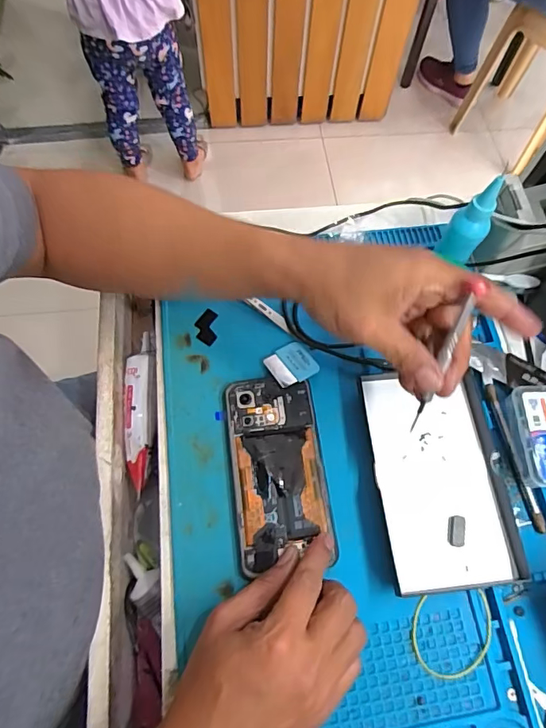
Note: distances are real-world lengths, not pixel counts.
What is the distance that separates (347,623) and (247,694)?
0.075 m

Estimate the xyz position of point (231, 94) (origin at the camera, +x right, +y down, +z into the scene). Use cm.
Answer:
(-14.4, -94.5, 160.1)

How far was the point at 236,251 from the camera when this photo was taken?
330mm

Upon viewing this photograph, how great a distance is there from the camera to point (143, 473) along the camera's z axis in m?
0.443

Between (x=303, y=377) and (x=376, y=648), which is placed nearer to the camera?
(x=376, y=648)

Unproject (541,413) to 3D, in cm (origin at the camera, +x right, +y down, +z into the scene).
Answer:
(22.4, 4.1, 38.0)

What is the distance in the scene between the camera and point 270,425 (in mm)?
404

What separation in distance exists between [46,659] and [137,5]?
1.232 m

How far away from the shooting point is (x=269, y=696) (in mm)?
275

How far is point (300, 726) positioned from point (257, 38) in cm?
174.6

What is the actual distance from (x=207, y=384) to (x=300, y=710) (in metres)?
0.251

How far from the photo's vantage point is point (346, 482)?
0.396 metres

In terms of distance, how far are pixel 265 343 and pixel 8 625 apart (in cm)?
27.8

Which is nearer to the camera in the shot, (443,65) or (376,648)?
(376,648)

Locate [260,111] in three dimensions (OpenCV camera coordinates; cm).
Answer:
(-4.4, -89.1, 161.3)

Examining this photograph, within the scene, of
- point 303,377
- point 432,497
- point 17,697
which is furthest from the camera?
point 303,377

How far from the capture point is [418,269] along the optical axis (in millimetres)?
300

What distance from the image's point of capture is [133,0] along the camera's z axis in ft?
3.339

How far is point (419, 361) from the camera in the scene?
1.023 feet

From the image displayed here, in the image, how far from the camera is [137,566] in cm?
42.5

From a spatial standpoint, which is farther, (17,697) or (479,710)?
(479,710)

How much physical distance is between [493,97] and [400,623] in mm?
1861

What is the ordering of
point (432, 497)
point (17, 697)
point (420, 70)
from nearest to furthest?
point (17, 697), point (432, 497), point (420, 70)
